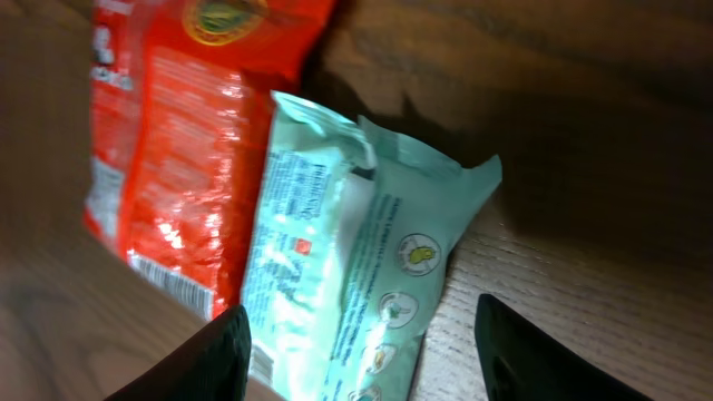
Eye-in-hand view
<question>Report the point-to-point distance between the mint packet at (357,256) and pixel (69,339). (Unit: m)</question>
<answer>0.265 metres</answer>
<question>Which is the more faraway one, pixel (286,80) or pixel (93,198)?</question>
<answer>pixel (93,198)</answer>
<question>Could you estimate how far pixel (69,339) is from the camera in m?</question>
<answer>0.257 metres</answer>
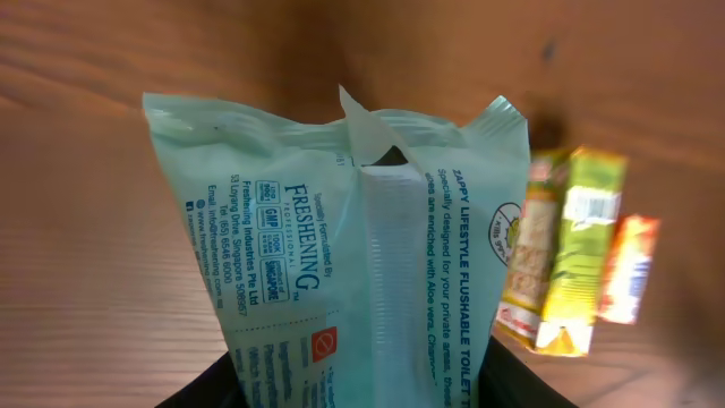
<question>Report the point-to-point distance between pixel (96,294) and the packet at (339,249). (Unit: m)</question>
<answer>0.224 metres</answer>
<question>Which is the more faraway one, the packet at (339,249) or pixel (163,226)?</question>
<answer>pixel (163,226)</answer>
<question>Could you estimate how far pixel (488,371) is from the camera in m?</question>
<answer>0.067 metres</answer>
